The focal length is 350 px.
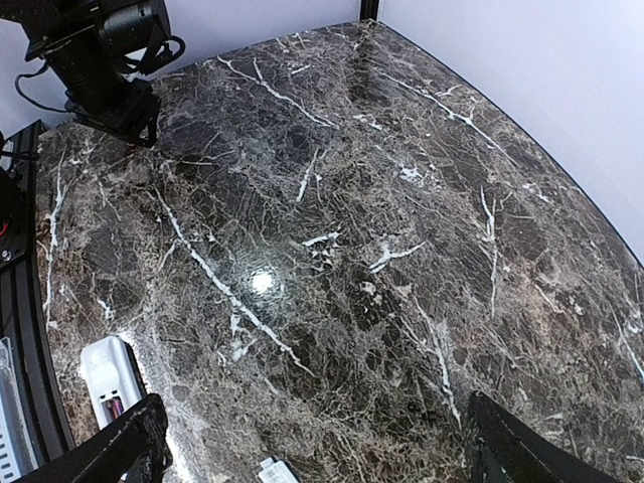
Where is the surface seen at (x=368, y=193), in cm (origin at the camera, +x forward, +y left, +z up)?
(38.4, -6.3, 5.5)

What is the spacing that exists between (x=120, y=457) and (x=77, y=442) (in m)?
0.281

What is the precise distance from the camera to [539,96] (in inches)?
16.88

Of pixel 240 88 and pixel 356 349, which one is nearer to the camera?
pixel 356 349

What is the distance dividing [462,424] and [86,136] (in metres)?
0.615

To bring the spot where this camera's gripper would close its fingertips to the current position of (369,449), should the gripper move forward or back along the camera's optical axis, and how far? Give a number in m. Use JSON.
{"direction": "forward", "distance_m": 0.158}

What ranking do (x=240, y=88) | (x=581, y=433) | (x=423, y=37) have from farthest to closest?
(x=423, y=37) > (x=240, y=88) > (x=581, y=433)

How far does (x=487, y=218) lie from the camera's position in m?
0.371

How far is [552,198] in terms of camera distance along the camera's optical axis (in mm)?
391

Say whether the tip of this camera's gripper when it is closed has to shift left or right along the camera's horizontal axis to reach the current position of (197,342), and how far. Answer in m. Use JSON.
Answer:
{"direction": "left", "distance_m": 0.106}

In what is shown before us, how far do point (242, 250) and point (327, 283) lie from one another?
0.093 m

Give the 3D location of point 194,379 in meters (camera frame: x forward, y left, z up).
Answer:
(0.279, 0.105, -0.122)

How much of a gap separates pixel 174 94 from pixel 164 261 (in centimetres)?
30.1

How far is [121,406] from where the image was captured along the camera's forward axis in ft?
0.799

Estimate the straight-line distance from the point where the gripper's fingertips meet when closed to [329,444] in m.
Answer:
0.199

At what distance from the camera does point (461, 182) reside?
397mm

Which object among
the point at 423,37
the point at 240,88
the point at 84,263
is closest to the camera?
the point at 84,263

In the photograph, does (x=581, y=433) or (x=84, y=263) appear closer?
(x=581, y=433)

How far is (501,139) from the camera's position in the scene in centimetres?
44.4

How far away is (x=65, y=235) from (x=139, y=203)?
107mm

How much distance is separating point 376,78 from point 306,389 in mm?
462

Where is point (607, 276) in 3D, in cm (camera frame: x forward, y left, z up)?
(33.4, -38.3, -4.4)

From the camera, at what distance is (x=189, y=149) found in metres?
0.418

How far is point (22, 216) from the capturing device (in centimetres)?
35.2

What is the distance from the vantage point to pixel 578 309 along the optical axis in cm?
31.2

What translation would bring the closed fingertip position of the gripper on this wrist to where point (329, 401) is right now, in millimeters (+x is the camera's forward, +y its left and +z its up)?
(179, -14, -84)

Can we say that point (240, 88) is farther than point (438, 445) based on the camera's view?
Yes
